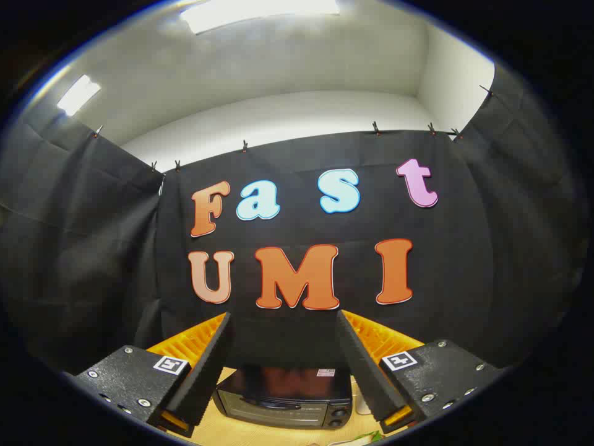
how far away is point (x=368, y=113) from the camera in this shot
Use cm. 143.9 cm
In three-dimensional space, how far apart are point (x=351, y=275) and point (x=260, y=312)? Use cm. 40.7 cm
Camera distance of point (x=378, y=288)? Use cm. 70.0 cm
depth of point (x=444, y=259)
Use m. 0.676 m
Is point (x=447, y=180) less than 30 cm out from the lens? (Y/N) N
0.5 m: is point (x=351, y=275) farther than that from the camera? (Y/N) Y
